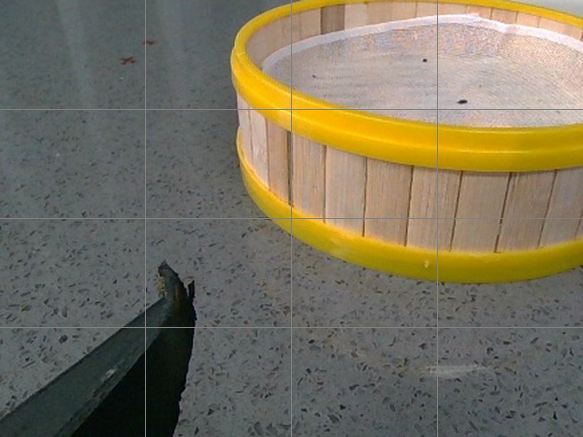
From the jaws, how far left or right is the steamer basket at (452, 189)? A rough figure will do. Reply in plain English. The left-right offset of the steamer basket at (452, 189) with respect to the end effector is 0.02 m to the right.
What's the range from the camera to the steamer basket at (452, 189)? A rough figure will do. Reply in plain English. Judging by eye, the steamer basket at (452, 189) is 0.20 m from the camera.
